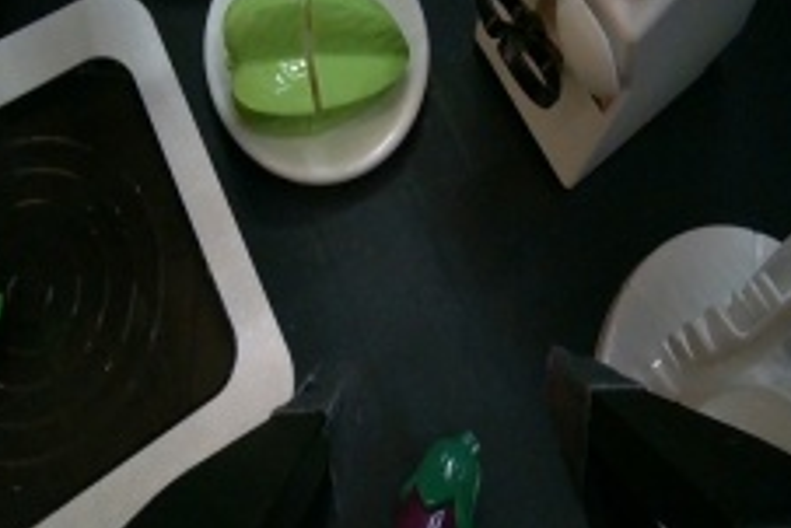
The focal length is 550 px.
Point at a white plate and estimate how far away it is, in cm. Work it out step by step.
Position in the image: (362, 141)
Edges: (217, 103), (418, 3)
Size in pixels = sqrt((418 - 217)^2 + (103 - 3)^2) = 225 px
Actual size ≈ 9.2 cm
Distance = focal length * actual size / size in pixels = 550 * 9.2 / 225 = 22.5 cm
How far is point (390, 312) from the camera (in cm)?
21.8
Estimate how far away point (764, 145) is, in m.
0.258
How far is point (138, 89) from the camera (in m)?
0.213
